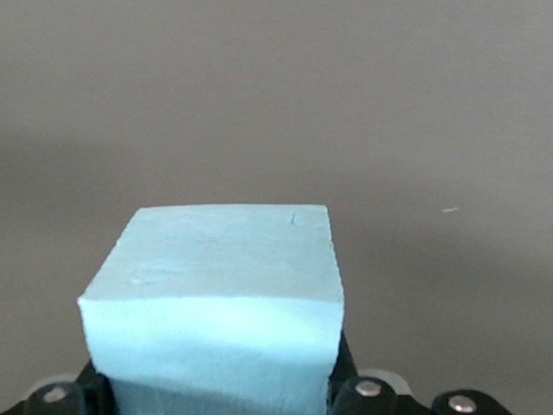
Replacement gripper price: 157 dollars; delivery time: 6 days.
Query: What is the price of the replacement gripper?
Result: The replacement gripper costs 157 dollars.
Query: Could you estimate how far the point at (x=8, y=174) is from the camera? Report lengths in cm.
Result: ~39.0 cm.
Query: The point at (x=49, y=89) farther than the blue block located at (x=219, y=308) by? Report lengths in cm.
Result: ~25.2 cm.
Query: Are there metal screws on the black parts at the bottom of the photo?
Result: Yes, there are metal screws on the black parts.
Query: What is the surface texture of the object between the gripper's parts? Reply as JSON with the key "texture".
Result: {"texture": "slightly rough, foam-like"}
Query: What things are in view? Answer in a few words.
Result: A pale blue block, black gripper parts with screws, and a grey-brown surface.
